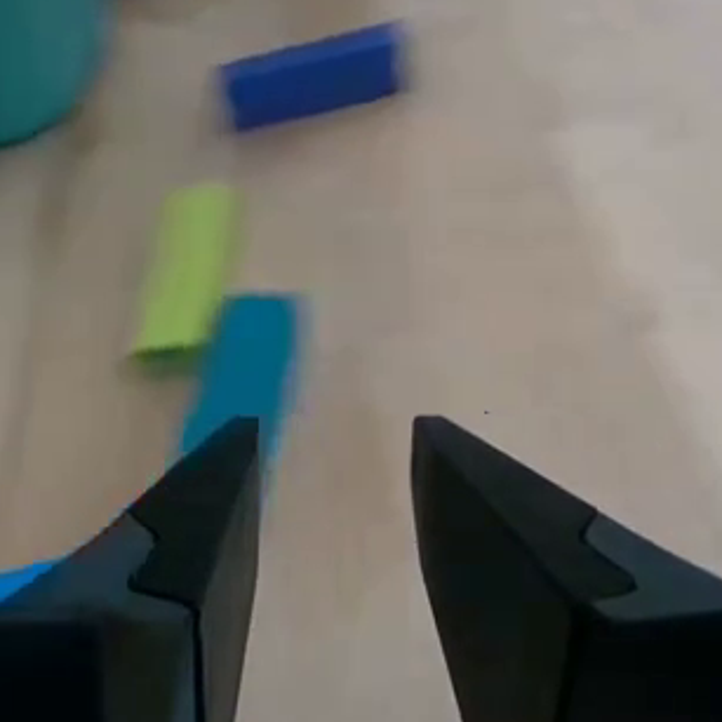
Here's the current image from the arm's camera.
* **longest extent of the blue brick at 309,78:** 3 inches
